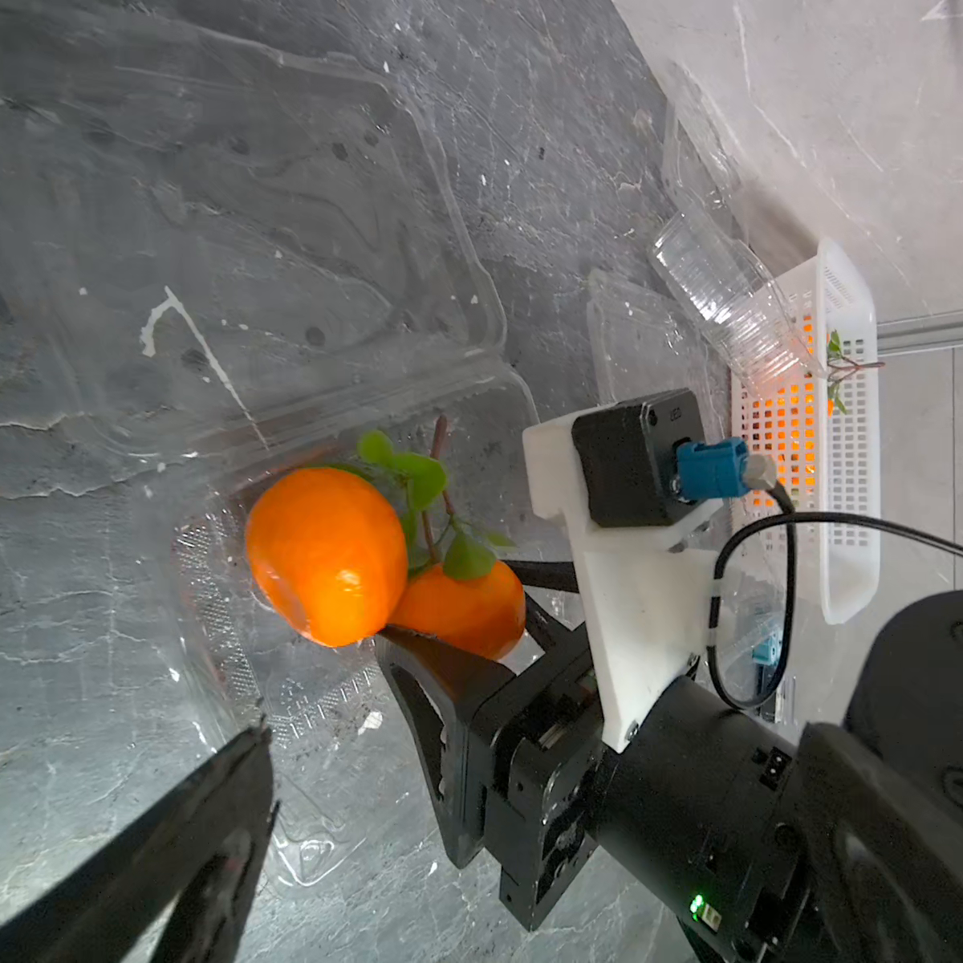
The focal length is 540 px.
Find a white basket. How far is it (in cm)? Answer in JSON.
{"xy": [844, 449], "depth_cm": 68.9}
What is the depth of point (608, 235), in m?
0.420
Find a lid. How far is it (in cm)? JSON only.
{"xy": [202, 185], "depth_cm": 20.9}
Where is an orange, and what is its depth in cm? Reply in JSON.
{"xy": [326, 533], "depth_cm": 18.6}
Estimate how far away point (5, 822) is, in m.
0.165
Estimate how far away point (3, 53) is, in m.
0.168
